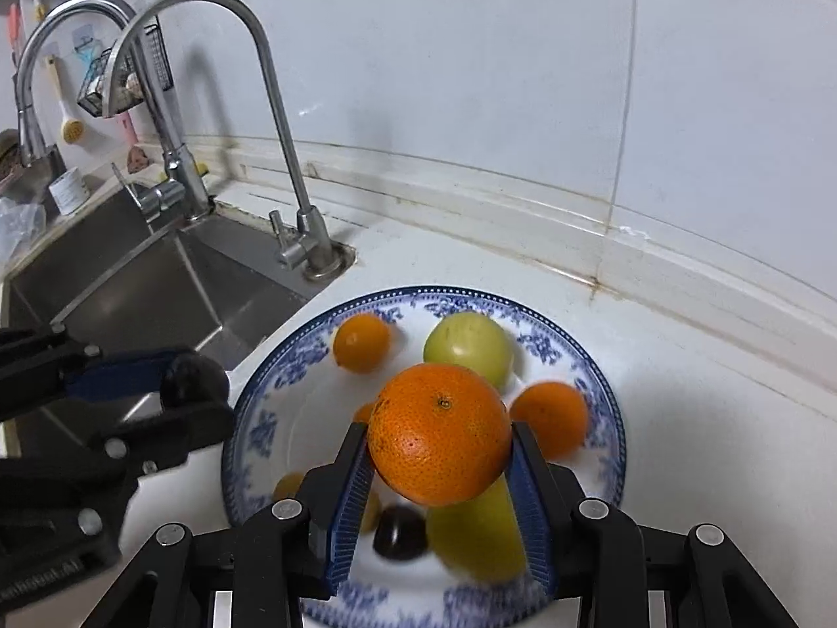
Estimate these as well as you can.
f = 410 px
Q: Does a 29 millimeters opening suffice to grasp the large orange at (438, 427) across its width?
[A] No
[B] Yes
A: [A] No
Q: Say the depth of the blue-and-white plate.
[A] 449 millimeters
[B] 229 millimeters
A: [B] 229 millimeters
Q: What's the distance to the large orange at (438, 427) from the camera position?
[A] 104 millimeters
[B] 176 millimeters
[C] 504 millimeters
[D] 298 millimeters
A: [A] 104 millimeters
